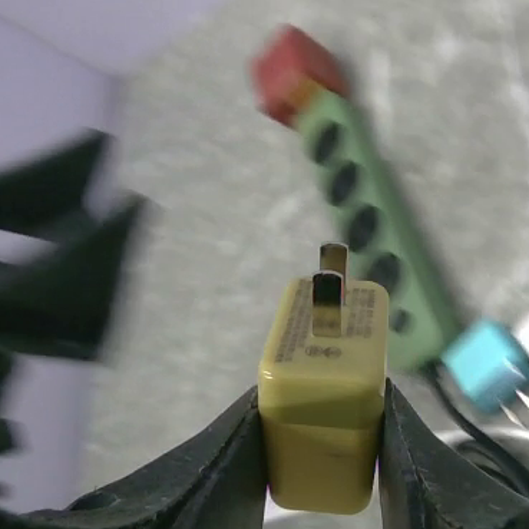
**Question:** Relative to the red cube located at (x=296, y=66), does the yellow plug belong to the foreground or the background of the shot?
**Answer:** The foreground

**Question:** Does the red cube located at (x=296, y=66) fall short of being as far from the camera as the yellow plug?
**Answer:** No

